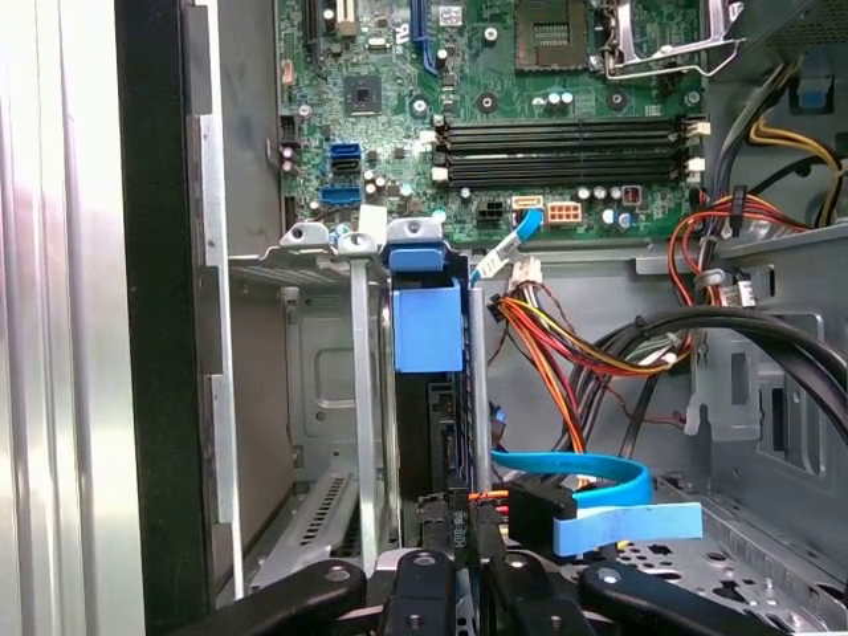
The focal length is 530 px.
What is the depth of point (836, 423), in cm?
19.1
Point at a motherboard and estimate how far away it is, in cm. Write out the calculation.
Position in the image: (467, 113)
Opposite edges: (281, 123), (698, 123)
Size in the image = 698 − 281 = 417 px
Actual size ≈ 23.5 cm
Depth = focal length × actual size ÷ size in the image = 530 × 23.5 ÷ 417 = 29.9 cm
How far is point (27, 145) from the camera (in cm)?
32.4
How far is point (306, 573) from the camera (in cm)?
10.8
